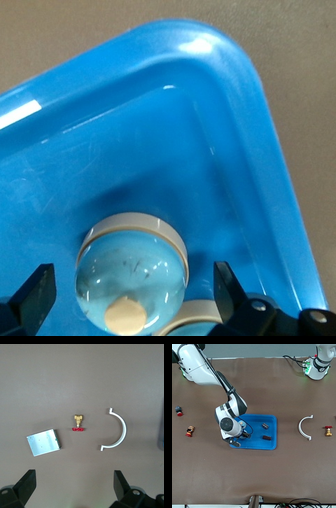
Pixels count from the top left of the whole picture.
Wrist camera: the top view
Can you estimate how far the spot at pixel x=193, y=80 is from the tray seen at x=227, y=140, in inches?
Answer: 1.3 inches.
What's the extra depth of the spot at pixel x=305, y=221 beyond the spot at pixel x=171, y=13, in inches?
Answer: 1.4 inches.
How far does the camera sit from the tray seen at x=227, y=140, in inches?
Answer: 5.1 inches.
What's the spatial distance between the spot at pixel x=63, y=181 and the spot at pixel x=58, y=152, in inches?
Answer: 0.7 inches.
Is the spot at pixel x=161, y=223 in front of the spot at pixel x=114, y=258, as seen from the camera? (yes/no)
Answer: No.
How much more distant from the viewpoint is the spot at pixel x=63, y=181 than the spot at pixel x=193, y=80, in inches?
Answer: 1.0 inches.
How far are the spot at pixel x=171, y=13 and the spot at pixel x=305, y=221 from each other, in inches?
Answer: 5.3 inches.
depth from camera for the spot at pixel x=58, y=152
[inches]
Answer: 5.6 inches.
